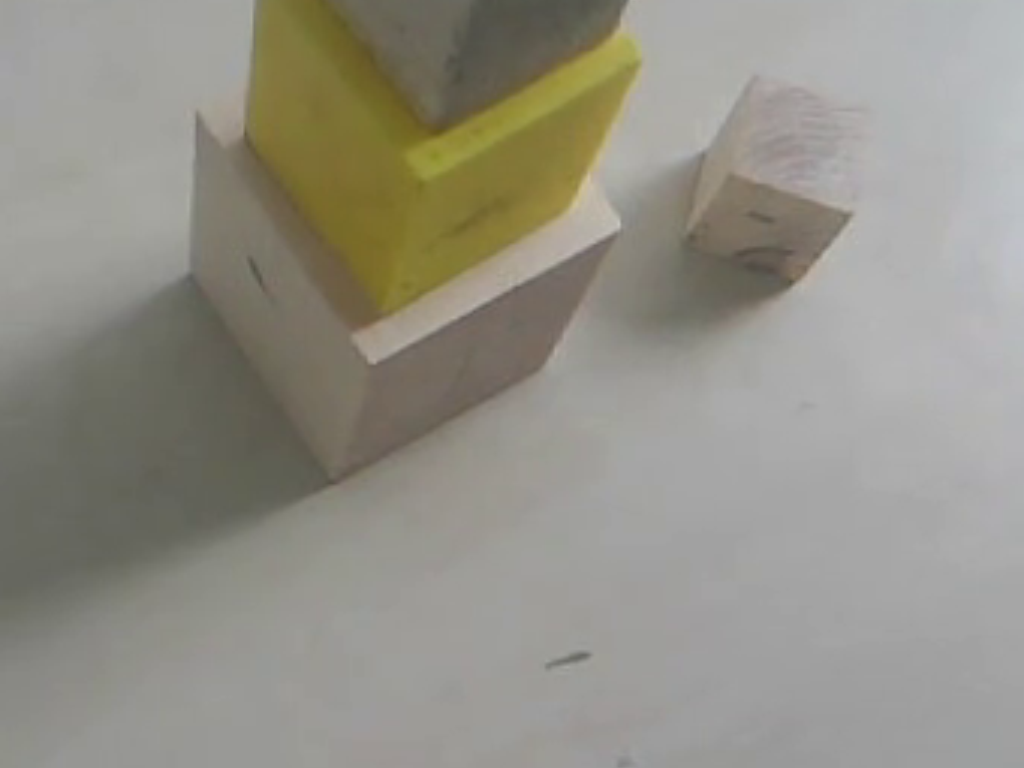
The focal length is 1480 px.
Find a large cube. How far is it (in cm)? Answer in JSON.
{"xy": [359, 380], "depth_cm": 36.9}
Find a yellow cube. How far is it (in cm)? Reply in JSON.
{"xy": [414, 206], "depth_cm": 31.4}
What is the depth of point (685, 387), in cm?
45.5
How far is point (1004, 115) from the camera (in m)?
0.506
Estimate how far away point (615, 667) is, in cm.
42.1
